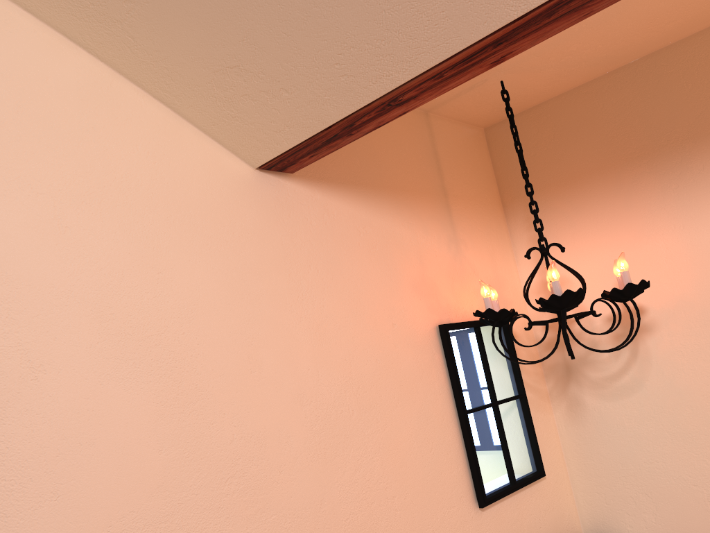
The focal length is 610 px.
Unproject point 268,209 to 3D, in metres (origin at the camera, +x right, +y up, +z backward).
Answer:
(-0.25, 0.24, -1.77)

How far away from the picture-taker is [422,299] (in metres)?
2.16

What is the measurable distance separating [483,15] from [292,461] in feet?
3.79

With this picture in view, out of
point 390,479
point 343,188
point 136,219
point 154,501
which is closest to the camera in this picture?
point 154,501

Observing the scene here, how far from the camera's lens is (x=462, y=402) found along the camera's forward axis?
84.5 inches

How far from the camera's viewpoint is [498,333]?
7.46ft

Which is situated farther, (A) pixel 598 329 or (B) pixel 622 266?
(A) pixel 598 329

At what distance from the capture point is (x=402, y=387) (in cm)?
198

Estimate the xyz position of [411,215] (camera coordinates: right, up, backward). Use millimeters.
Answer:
(206, 276, -2245)

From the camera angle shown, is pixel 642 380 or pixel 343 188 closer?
pixel 343 188

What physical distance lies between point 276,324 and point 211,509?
19.8 inches

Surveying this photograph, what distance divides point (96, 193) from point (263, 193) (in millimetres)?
493

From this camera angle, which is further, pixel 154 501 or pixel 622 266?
pixel 622 266

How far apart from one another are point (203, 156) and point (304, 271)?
0.43 meters

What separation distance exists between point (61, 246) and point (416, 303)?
3.87 ft

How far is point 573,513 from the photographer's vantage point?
2538 mm

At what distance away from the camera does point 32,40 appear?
142 centimetres

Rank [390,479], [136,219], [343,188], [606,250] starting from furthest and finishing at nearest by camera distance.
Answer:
[606,250] → [343,188] → [390,479] → [136,219]

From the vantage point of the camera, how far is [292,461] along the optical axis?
1625mm

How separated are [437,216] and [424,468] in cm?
94

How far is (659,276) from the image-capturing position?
7.48 ft

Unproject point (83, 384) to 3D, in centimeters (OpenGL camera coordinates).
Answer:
(-57, -20, -129)

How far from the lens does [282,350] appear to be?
168 cm
